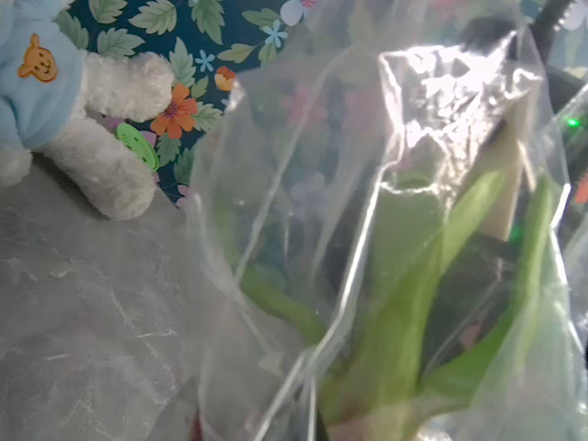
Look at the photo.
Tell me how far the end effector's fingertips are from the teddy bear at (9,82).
roughly 14.3 in

